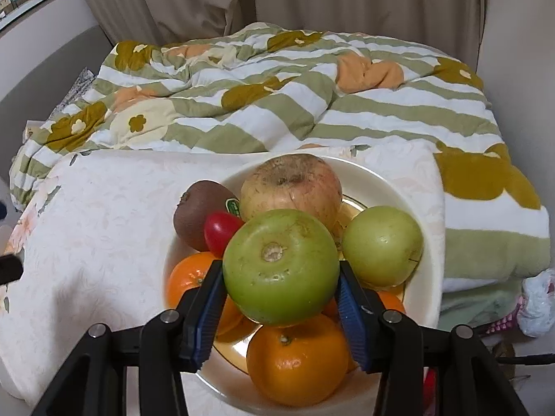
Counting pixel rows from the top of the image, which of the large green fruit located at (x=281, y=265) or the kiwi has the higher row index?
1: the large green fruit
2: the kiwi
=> 1
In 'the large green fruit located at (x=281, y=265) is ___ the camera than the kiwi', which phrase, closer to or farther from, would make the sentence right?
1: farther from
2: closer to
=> 2
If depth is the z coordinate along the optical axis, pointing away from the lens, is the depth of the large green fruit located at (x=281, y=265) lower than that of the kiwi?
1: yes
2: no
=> 1
